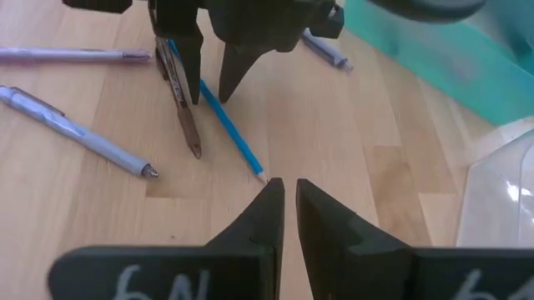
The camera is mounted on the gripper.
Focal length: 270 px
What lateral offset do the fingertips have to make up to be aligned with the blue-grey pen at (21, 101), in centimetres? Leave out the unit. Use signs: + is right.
-19.1
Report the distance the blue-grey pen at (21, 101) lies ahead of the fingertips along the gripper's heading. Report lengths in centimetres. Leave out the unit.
10.2
